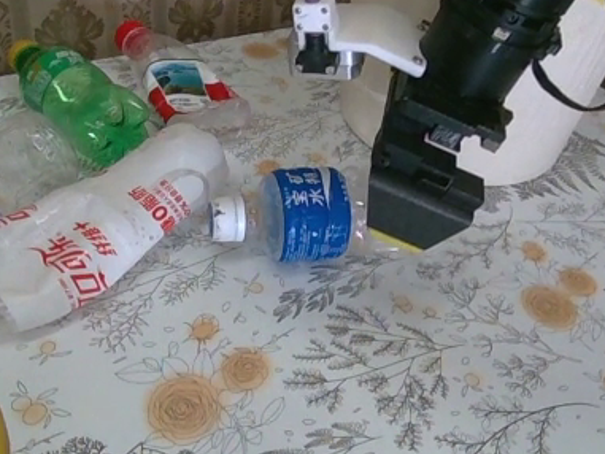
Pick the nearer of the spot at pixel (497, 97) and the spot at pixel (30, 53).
the spot at pixel (497, 97)
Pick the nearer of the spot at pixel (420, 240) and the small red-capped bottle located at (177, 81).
the spot at pixel (420, 240)
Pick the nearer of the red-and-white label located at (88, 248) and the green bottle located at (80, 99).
the red-and-white label
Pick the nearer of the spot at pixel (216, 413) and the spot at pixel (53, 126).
the spot at pixel (216, 413)
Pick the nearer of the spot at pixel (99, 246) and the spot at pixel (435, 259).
the spot at pixel (99, 246)
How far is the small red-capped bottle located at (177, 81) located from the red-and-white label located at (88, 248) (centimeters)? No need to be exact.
approx. 20 centimetres
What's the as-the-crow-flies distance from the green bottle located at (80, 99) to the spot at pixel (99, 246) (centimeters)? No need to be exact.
approx. 15 centimetres
